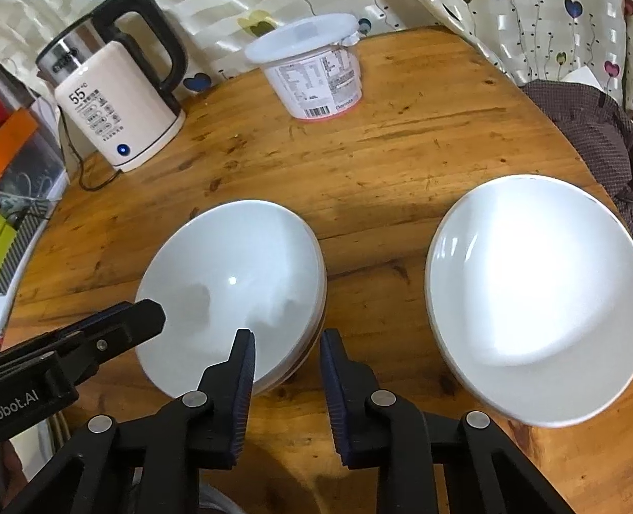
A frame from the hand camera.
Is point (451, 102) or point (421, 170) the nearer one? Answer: Point (421, 170)
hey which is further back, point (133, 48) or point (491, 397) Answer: Point (133, 48)
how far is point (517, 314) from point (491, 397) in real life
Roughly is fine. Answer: Around 0.06 metres
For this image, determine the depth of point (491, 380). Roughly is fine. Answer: Around 0.10 metres
